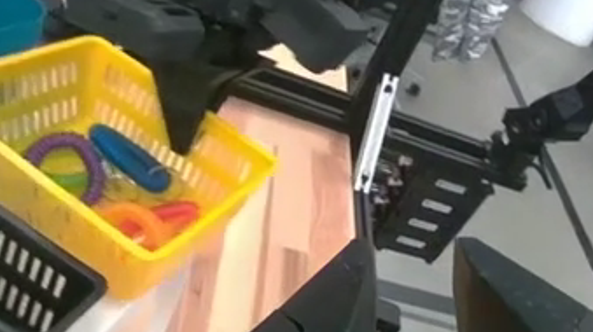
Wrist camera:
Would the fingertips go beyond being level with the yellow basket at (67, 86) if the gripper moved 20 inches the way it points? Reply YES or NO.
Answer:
YES
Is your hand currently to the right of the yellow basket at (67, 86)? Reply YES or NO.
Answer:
YES
